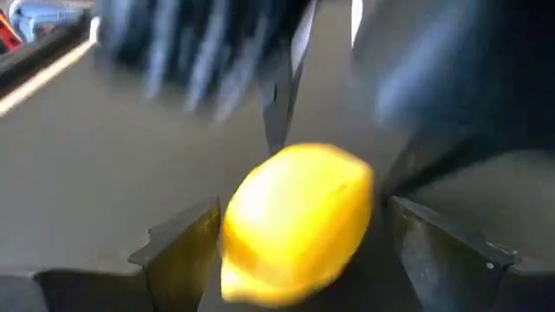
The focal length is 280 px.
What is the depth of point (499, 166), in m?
0.141
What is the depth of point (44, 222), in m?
0.144
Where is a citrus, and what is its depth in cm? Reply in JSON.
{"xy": [295, 220], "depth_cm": 8.6}
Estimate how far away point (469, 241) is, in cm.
6.8
